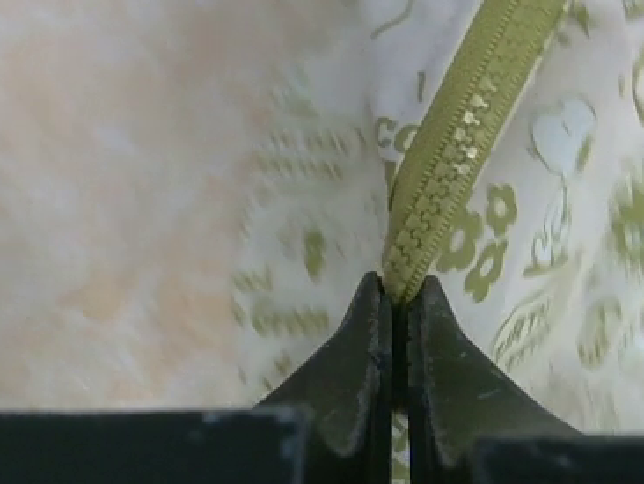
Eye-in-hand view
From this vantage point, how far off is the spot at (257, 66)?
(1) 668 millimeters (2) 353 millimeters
2
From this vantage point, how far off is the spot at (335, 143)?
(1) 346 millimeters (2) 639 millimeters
1
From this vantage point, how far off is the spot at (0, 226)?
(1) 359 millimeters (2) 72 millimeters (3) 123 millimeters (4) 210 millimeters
1
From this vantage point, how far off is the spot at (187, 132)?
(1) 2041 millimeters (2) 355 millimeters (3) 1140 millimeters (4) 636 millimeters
2
